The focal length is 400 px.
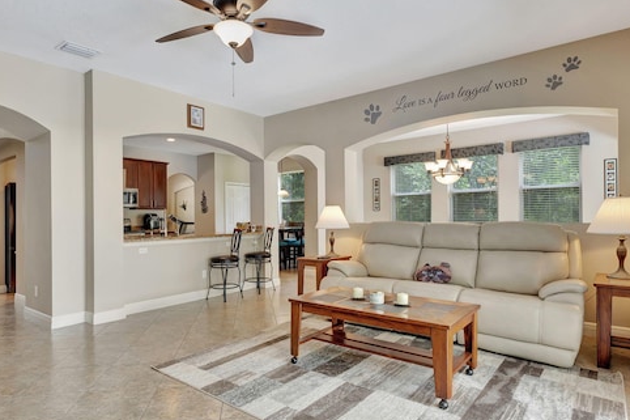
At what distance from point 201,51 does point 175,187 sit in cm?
803

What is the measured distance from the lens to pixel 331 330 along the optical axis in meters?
3.68

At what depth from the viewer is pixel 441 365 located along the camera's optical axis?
2.55m

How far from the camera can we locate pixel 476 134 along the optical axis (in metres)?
8.00

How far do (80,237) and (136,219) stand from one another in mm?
4783

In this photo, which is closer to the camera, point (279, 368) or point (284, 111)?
point (279, 368)

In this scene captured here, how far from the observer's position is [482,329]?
11.5 ft

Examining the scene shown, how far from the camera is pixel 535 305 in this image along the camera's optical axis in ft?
10.9

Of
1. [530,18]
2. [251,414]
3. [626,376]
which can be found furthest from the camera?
[530,18]

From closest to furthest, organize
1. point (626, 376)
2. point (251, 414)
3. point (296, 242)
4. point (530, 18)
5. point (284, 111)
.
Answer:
1. point (251, 414)
2. point (626, 376)
3. point (530, 18)
4. point (284, 111)
5. point (296, 242)

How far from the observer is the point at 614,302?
4.05 metres

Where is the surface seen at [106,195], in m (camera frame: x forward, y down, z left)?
(4.60, -0.17, 2.48)

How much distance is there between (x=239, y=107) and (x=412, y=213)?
14.9ft

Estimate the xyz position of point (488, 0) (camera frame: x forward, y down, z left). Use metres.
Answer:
(3.36, -1.65, -1.35)

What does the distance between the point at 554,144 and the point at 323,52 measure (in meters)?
4.94

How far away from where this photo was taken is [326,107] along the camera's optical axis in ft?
19.9

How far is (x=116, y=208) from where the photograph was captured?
15.5 feet

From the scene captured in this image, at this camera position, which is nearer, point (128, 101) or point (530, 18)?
point (530, 18)

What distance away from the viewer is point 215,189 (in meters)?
9.64

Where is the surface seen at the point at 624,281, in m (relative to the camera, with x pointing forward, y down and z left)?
(3.33, 0.57, -2.41)

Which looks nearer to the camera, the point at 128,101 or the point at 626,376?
the point at 626,376

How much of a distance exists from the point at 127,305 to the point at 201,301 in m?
1.07

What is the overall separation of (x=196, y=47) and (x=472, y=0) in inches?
98.5
